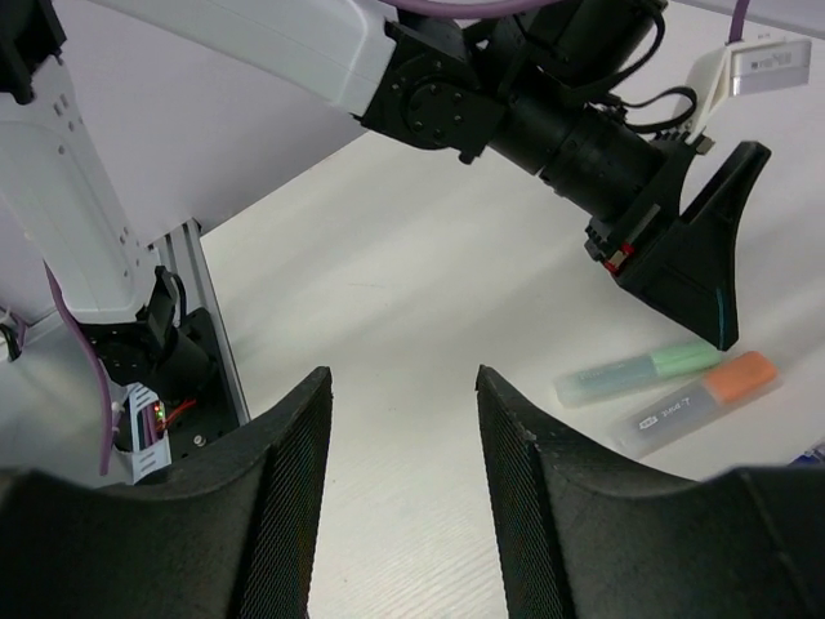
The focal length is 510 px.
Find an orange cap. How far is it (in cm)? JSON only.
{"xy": [740, 377], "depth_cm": 33.8}
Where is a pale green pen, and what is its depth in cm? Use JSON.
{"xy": [646, 370], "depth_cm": 37.9}
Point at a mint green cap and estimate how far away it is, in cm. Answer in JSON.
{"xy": [683, 360], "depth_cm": 37.2}
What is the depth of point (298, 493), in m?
0.104
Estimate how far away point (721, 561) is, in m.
0.039
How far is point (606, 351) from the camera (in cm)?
40.0
